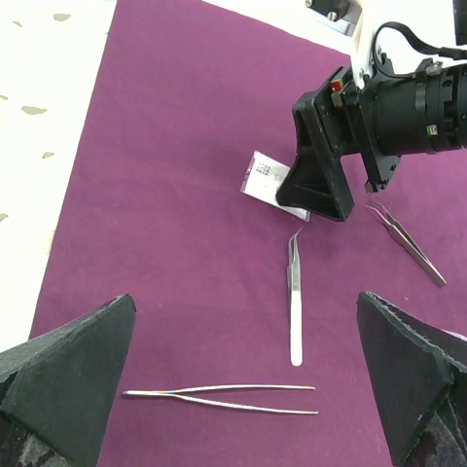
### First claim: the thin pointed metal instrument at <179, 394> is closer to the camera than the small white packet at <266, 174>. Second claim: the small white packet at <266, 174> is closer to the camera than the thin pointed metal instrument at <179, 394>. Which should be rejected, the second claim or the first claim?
The second claim.

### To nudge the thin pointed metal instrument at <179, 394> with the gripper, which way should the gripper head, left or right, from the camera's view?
Left.

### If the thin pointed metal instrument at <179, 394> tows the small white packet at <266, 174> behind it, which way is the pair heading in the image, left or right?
Left.

